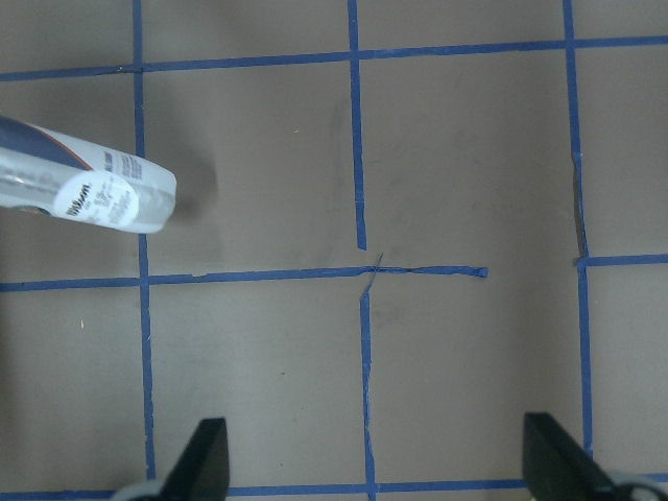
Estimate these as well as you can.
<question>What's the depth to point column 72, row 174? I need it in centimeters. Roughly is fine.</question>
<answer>about 39 cm</answer>
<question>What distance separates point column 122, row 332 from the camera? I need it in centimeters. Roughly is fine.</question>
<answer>about 54 cm</answer>
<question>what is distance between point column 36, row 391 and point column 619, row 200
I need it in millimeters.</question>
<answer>about 682 mm</answer>
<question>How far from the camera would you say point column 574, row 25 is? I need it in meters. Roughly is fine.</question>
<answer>about 0.53 m</answer>
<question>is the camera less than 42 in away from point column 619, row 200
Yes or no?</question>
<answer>yes</answer>
